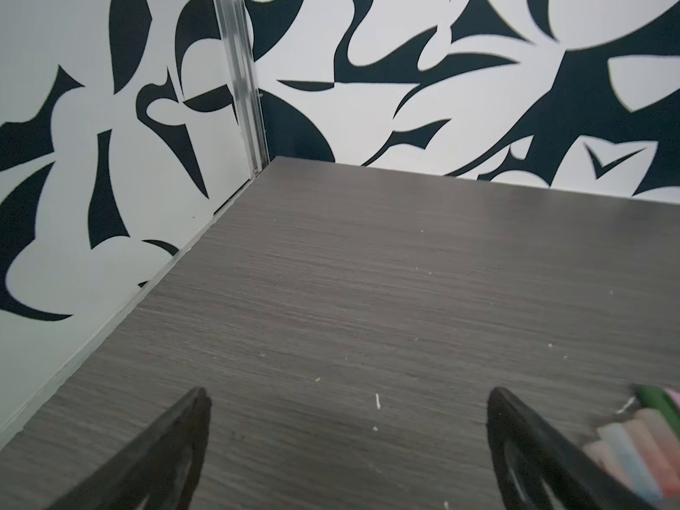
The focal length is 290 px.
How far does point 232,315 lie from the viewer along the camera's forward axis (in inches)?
11.09

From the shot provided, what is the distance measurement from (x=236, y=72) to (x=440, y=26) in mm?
331

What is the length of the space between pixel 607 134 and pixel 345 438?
55.3 cm

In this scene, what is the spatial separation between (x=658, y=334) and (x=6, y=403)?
578 millimetres

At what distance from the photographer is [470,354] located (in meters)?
0.247

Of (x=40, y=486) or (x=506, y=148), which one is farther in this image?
(x=506, y=148)

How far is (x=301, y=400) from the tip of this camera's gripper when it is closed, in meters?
0.142

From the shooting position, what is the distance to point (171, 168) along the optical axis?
0.391m

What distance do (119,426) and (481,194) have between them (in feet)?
1.614

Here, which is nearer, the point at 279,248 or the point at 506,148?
the point at 279,248

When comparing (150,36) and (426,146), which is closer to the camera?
(150,36)

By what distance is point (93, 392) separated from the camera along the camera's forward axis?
0.756 feet

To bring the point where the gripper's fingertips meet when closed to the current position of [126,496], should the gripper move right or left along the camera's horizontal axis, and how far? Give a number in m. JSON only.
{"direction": "left", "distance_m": 0.047}

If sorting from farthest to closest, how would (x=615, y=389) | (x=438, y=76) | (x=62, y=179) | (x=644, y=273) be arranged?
(x=438, y=76) → (x=644, y=273) → (x=62, y=179) → (x=615, y=389)

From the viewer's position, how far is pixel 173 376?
0.783ft

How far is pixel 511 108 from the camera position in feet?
1.443

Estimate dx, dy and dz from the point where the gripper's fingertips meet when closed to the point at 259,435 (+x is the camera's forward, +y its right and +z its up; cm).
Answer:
(11.0, -5.8, -7.1)

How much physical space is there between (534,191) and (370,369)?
40.1 cm

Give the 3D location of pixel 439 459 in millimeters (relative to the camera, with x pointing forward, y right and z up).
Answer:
(194, 66, -127)

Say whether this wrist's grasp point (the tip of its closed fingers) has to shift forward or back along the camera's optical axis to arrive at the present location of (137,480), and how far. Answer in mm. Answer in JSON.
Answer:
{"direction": "back", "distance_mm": 29}

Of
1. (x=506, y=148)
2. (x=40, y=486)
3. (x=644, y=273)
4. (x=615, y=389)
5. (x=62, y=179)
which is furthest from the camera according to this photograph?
(x=506, y=148)

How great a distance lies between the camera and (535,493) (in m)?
0.078

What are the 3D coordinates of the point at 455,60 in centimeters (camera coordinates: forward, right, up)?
(42.1, 17.7, 27.8)

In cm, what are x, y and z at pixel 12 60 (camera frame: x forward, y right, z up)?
(22.7, -26.1, 14.5)

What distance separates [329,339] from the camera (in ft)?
0.855

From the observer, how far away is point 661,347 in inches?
9.81

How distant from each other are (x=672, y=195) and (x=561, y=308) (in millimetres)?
385
